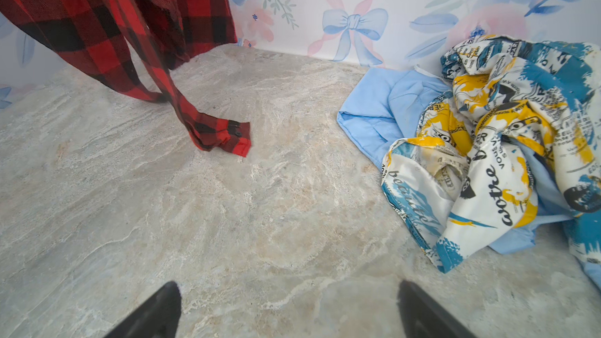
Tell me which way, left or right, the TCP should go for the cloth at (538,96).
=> right
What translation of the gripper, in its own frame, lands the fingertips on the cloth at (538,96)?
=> Right 31.2 centimeters; up 2.7 centimeters; forward 22.6 centimeters.
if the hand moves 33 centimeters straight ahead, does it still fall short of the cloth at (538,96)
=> No.
